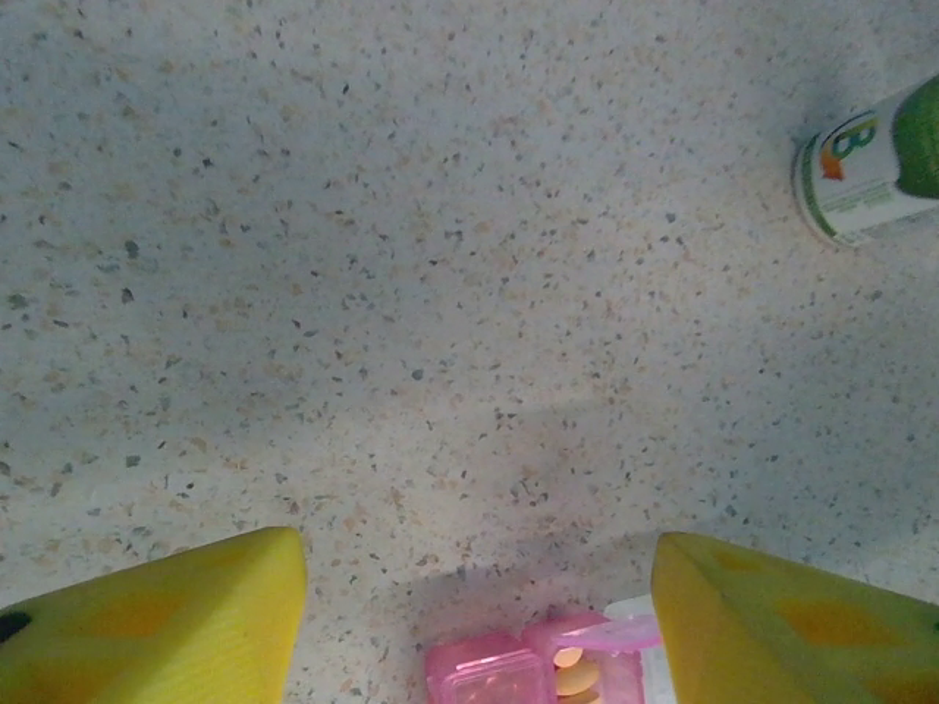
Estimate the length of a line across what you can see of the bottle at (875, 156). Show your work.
Actual size ≈ 4.1 cm
Opposite edges: (855, 115), (904, 215)
Size in pixels = √((904 − 855)² + (215 − 115)²) = 111 px
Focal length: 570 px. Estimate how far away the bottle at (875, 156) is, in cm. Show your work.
Distance = focal length × actual size / size in pixels = 570 × 4.1 / 111 = 21.1 cm
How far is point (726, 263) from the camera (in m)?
0.211
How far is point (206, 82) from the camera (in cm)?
15.3
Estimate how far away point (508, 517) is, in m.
0.169
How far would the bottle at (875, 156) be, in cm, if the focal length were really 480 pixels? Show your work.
Distance = focal length × actual size / size in pixels = 480 × 4.1 / 111 = 17.7 cm
